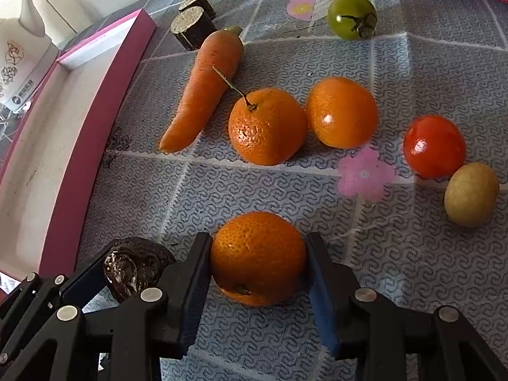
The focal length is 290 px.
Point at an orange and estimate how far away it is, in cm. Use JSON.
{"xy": [257, 258], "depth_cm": 9.8}
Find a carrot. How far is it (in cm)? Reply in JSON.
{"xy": [220, 51], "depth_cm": 18.0}
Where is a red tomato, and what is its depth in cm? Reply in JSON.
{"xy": [433, 146], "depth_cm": 10.4}
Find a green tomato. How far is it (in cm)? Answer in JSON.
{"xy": [350, 17], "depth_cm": 15.5}
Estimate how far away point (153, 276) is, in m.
0.125
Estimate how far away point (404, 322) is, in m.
0.067
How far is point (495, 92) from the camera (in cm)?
12.2
